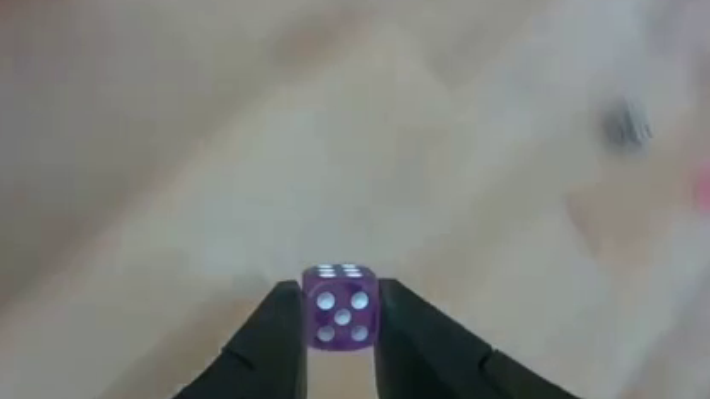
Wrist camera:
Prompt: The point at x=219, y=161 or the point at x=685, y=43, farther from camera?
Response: The point at x=685, y=43

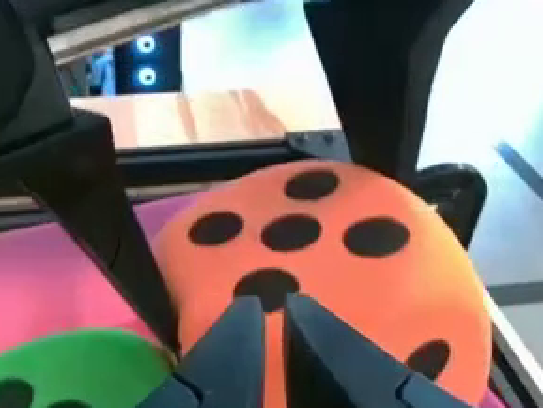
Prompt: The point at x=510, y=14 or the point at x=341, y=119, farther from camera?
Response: The point at x=510, y=14

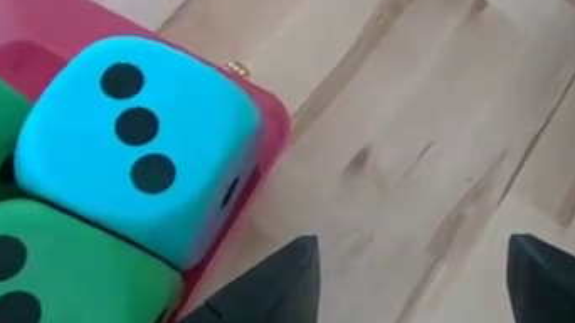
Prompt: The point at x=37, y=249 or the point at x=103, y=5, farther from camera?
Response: The point at x=103, y=5

